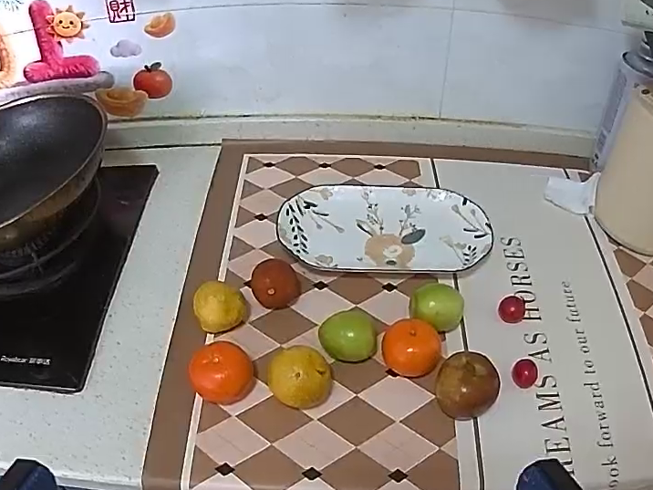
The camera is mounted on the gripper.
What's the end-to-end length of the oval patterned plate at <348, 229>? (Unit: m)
I make the oval patterned plate at <348, 229> about 0.282 m.

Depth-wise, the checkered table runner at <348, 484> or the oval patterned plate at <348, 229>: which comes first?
Going with the checkered table runner.

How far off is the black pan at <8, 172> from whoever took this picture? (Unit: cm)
Roughly 74.4 cm.

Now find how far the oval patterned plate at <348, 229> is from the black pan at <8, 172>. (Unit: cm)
Best guess: 50.4 cm.

